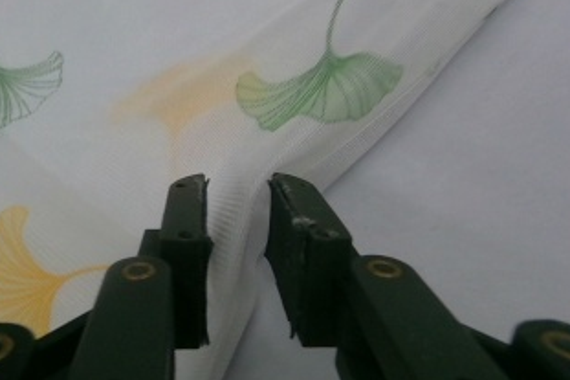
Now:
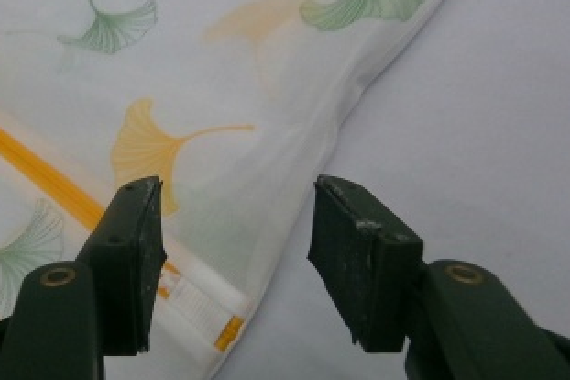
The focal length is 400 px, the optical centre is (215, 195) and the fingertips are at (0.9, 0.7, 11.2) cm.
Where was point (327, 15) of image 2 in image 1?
[271, 103]
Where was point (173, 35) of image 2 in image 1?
[76, 109]
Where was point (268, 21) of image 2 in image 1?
[195, 100]
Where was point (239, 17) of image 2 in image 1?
[159, 89]
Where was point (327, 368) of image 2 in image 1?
out of view
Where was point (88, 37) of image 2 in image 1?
out of view
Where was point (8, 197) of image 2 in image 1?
out of view
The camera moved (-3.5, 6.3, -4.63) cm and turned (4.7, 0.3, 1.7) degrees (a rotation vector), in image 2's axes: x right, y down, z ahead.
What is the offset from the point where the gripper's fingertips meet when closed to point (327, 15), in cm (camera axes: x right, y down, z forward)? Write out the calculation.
Same point in image 1: (271, 103)
Lens distortion: small
With the camera's turn undone = (271, 103) rotated by (-4.7, -0.3, -1.7) degrees = (266, 135)
Shift in y = 135 - 15 = 120 px
Pixels from centre = 135 - 195 = -60 px
Depth = (focal length * move down - pixels from centre * move ahead) / shift = (400 * 6.3 - (-60) * (-4.63)) / 120 = (2520 - 277.8) / 120 = 2242.2 / 120 = 18.7 cm
Right of the camera = (x - centre x) * depth / focal length = (327 - 215) * 18.7 / 400 = 5.2 cm
Down from the camera = (y - centre y) * depth / focal length = (15 - 195) * 18.7 / 400 = -8.4 cm
Offset = (right, down, depth) - fingertips = (5.2, -8.4, 18.7) - (0.9, 0.7, 11.2) = (4.3, -9.1, 7.5) cm
If I closed now, would that point be between the fingertips? no
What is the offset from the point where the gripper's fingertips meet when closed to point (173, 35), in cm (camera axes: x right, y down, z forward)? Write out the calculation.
Same point in image 1: (76, 109)
Lens distortion: small
With the camera's turn undone = (76, 109) rotated by (-4.7, -0.3, -1.7) degrees = (74, 147)
Shift in y = 147 - 35 = 112 px
Pixels from centre = 147 - 195 = -48 px
Depth = (focal length * move down - pixels from centre * move ahead) / shift = (400 * 6.3 - (-48) * (-4.63)) / 112 = (2520 - 222.24) / 112 = 2297.76 / 112 = 20.5 cm
Right of the camera = (x - centre x) * depth / focal length = (173 - 215) * 20.5 / 400 = -2.2 cm
Down from the camera = (y - centre y) * depth / focal length = (35 - 195) * 20.5 / 400 = -8.2 cm
Offset = (right, down, depth) - fingertips = (-2.2, -8.2, 20.5) - (0.9, 0.7, 11.2) = (-3.1, -8.9, 9.3) cm
If I closed now, would that point be between the fingertips? no
